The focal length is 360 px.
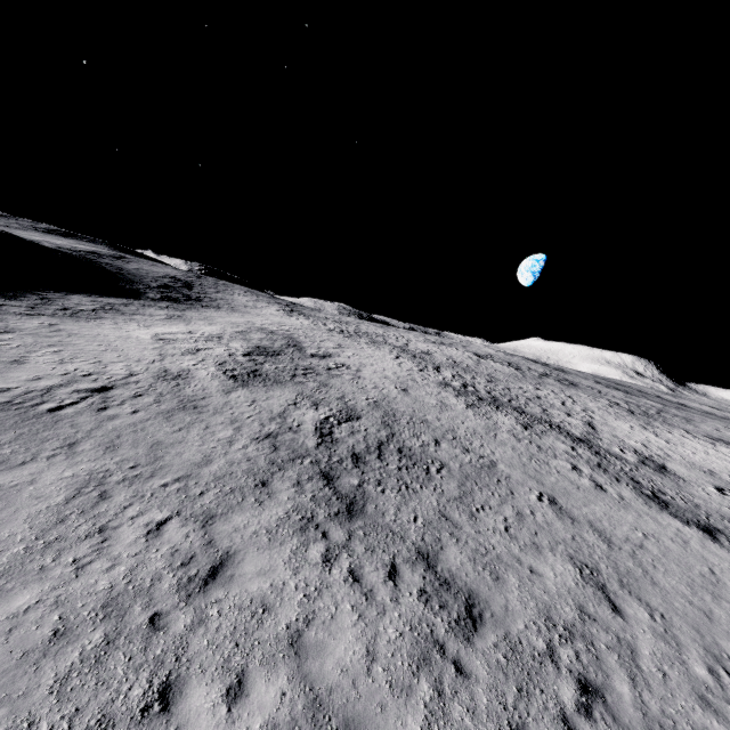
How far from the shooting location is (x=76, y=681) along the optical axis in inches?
221

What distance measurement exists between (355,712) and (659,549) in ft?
39.3

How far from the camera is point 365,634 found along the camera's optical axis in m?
7.34

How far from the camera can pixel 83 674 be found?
5.71 m

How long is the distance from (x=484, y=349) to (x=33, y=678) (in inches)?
2934

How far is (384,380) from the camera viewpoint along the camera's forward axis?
26875 mm

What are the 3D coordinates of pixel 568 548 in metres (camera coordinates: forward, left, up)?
(11.42, -6.37, -5.73)

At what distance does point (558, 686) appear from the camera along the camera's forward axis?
23.4ft

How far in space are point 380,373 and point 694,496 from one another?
19232 millimetres

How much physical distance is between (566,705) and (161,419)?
1405 centimetres

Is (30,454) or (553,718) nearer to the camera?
(553,718)

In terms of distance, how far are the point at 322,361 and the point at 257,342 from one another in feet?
21.6

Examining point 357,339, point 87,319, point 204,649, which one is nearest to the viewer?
point 204,649

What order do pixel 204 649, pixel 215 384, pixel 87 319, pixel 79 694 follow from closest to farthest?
pixel 79 694, pixel 204 649, pixel 215 384, pixel 87 319

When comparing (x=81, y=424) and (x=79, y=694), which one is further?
(x=81, y=424)

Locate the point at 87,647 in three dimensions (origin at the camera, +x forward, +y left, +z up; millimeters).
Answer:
(6074, 4622, -4698)

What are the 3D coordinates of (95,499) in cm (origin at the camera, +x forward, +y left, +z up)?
(918, 678, -337)

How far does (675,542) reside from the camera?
13.0 meters

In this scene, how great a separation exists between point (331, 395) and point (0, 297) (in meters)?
26.9

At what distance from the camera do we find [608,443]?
23.0 m

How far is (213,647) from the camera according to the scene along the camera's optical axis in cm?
650

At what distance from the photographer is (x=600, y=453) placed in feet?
68.0

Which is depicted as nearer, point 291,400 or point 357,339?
point 291,400
